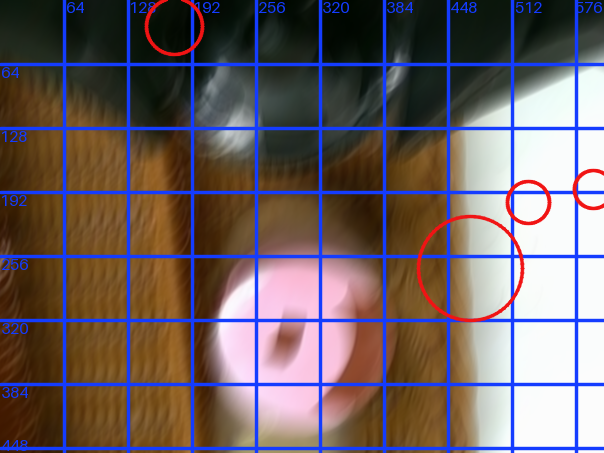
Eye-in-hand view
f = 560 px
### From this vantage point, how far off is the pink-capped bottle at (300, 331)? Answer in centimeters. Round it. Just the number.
15

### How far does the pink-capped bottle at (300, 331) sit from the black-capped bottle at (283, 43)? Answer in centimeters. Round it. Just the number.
7

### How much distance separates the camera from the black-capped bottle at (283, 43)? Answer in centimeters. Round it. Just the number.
11

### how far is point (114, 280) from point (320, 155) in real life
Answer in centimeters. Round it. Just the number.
15

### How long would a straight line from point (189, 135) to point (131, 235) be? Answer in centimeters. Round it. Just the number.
5

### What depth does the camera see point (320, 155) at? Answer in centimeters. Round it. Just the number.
14

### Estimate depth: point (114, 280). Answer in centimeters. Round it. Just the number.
25

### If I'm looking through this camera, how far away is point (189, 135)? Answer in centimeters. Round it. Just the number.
24

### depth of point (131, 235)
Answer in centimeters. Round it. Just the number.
25

